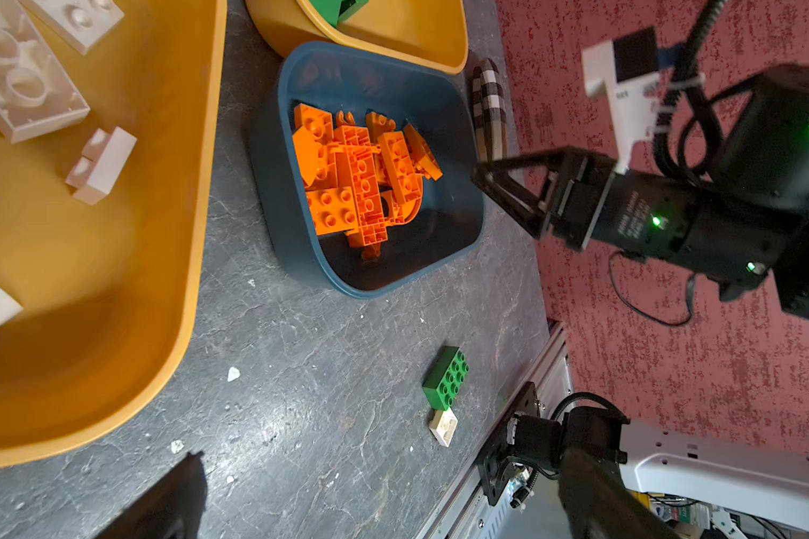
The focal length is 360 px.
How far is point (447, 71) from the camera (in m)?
0.353
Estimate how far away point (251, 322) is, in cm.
25.5
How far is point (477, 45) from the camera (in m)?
0.559
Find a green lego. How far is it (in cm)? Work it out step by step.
Position in the image: (442, 383)
Edges: (431, 406), (459, 349)
Apparent span = √((459 - 431)² + (406 - 349)²) = 64 px
Real span ≈ 6.8 cm
Distance = focal length · real span / apparent span = 360 · 6.8 / 64 = 38.2 cm
